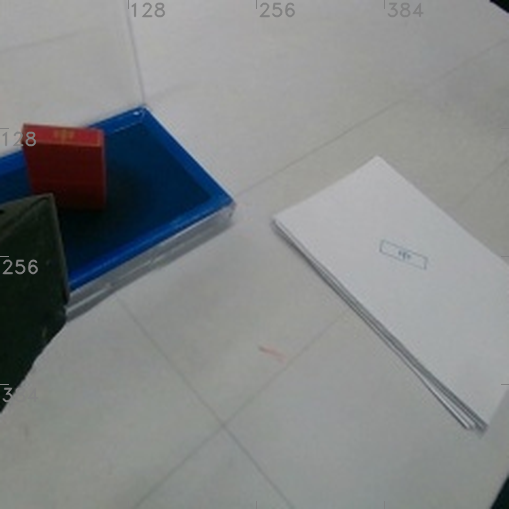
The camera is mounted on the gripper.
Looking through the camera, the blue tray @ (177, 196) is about 10 inches away.
